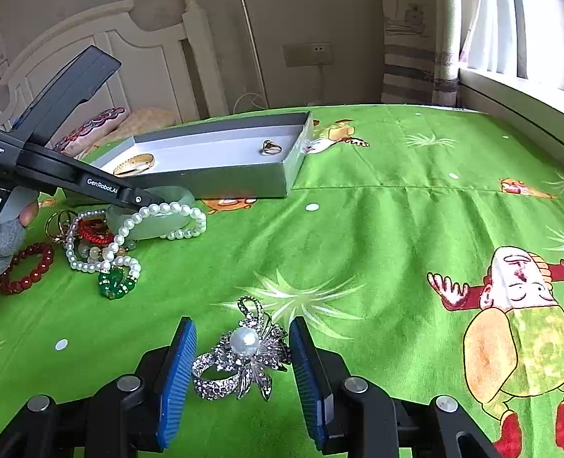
camera proximity point 261,120 vs point 329,426: Point 329,426
farther from camera (point 285,422 vs point 301,225): Point 301,225
sensor-to-point 15,381 distance: 0.124 metres
